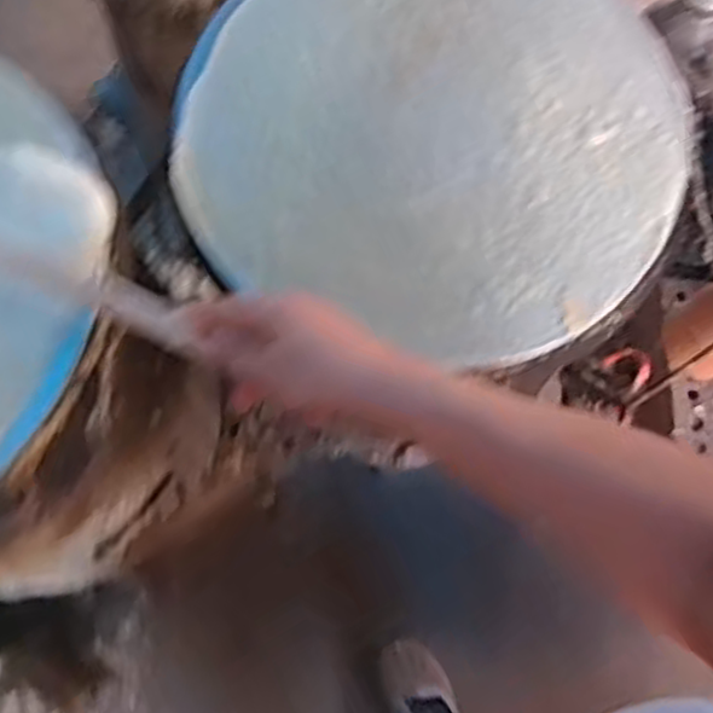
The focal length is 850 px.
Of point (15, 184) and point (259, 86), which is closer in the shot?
point (15, 184)

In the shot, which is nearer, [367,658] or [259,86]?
[259,86]

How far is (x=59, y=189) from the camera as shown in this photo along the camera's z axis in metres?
0.546

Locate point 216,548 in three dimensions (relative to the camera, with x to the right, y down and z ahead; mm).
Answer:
(-211, 281, 1354)

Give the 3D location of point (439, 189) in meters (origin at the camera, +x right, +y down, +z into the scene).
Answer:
(0.059, -0.120, 0.589)

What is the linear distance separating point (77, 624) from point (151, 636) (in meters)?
0.108

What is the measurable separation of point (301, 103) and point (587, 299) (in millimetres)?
247

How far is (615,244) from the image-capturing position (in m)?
0.583

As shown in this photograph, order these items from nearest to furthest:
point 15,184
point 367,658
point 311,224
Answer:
point 15,184
point 311,224
point 367,658

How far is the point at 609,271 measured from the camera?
57.7 cm

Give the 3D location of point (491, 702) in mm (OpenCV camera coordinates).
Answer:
(194, 481, 1293)

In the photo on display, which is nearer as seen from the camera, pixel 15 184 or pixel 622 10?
pixel 15 184

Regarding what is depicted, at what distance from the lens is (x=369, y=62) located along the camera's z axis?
61.2 cm

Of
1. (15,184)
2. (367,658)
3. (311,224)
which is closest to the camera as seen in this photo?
(15,184)

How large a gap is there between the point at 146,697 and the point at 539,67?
3.540 feet

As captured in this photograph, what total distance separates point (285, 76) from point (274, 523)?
884 mm

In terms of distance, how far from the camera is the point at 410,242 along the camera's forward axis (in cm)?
58.3

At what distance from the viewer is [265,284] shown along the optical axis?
1.926ft

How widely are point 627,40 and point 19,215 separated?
463 mm

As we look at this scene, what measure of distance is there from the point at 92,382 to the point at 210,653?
2.930 feet

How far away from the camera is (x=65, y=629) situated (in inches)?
50.37

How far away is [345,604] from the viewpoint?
1345 millimetres

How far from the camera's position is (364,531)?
134.3 cm
